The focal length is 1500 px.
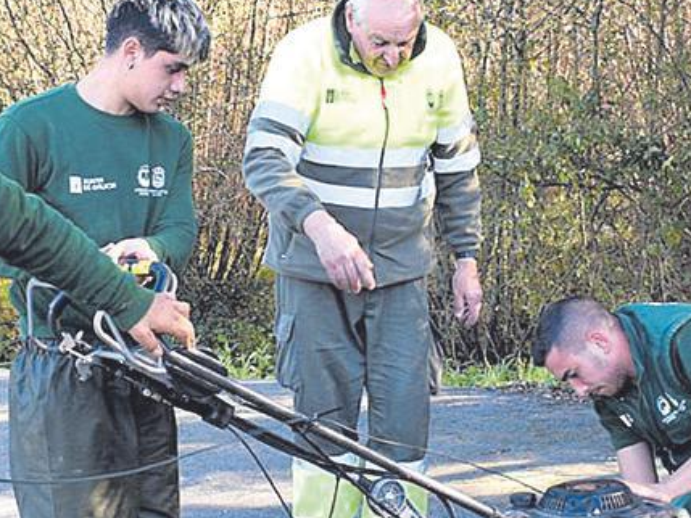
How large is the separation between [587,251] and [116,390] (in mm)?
6504

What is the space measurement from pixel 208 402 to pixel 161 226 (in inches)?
31.7

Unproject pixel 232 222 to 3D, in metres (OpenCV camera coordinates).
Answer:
(-0.96, -0.31, 12.82)

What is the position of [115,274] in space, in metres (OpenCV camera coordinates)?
(-0.58, 0.04, 3.74)

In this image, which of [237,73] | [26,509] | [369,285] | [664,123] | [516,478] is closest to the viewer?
[26,509]

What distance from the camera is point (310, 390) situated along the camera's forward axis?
582 centimetres

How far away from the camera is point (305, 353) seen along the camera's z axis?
19.1 feet

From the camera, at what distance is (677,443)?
16.9 feet

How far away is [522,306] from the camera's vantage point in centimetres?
1091

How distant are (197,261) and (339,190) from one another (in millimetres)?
7227

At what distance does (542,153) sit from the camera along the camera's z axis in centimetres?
963

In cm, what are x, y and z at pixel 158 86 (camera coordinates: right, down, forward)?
(-55, -51, 442)

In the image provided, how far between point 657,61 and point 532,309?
205 cm

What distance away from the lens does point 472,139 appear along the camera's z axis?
6181mm

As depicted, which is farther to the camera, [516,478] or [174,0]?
[516,478]

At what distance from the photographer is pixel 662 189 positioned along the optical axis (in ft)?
32.2

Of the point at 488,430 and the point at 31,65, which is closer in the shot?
the point at 488,430

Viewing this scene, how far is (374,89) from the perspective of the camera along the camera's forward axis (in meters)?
5.77

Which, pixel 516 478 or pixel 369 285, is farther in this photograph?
pixel 516 478

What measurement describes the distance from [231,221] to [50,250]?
9202 mm

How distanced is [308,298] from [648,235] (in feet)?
15.5

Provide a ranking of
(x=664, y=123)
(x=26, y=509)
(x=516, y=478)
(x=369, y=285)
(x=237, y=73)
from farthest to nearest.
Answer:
(x=237, y=73)
(x=664, y=123)
(x=516, y=478)
(x=369, y=285)
(x=26, y=509)

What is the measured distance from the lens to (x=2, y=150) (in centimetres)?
434
